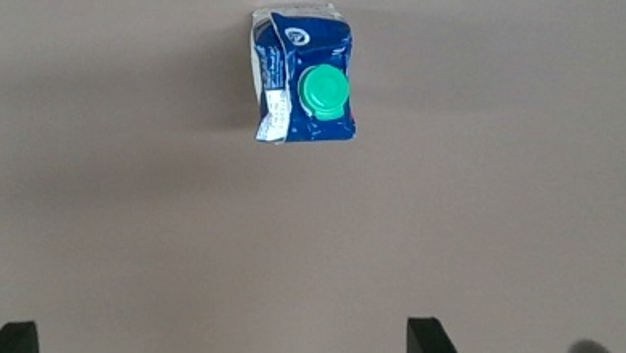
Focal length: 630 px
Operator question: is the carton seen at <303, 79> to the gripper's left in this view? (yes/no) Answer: no
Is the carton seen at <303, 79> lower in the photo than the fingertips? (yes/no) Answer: No.
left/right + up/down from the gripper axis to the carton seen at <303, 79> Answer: Move 1.5in to the right and 1.8in up.
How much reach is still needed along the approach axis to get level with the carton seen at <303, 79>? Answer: That'd be 9.6in.
